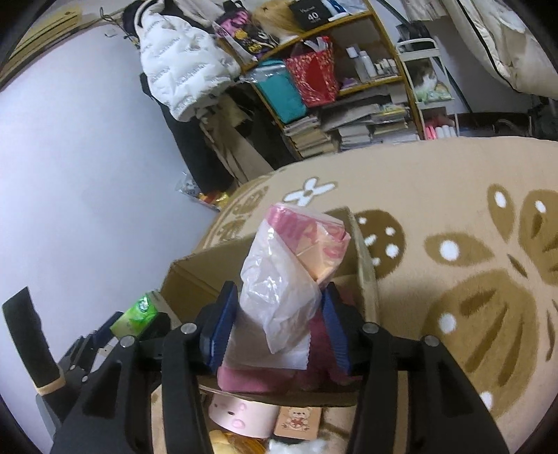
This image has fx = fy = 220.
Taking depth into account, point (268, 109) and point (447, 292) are 118.2 centimeters apart.
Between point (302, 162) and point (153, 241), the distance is 98.9 centimeters.
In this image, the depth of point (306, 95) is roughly 81.5 centimeters.
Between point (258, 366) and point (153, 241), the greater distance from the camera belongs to point (153, 241).
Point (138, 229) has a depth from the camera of 101.5 centimeters.
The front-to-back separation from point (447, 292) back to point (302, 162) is 35.1 centimeters.
